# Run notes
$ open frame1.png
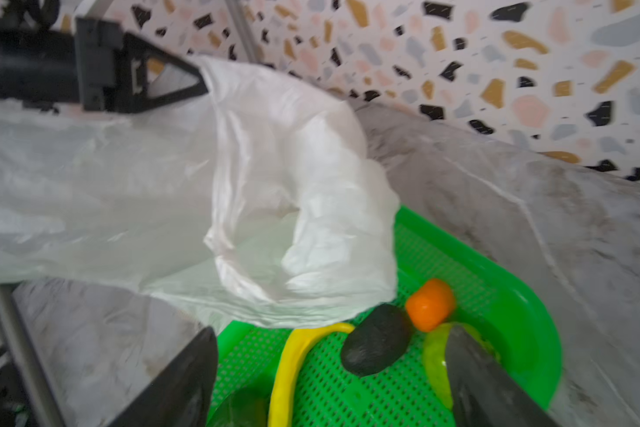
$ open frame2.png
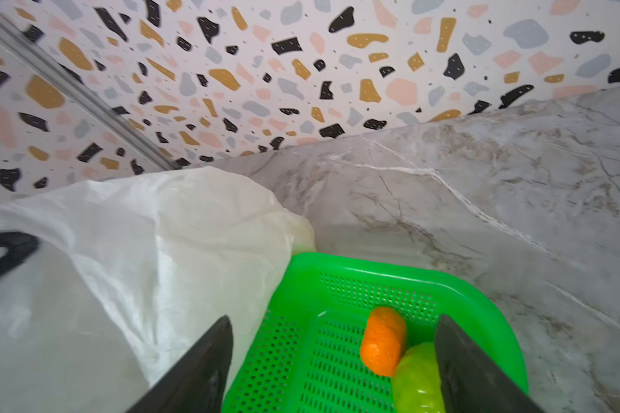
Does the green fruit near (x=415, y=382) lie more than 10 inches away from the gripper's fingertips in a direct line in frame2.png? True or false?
False.
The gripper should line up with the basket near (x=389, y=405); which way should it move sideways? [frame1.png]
Right.
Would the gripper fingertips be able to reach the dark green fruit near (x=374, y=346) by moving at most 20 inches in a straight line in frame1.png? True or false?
True.
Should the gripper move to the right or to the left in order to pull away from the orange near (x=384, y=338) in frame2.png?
Left.
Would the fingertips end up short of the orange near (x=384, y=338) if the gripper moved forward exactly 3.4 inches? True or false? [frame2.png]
True.
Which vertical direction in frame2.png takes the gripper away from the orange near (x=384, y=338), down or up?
Up.
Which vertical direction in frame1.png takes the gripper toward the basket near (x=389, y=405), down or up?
Down.
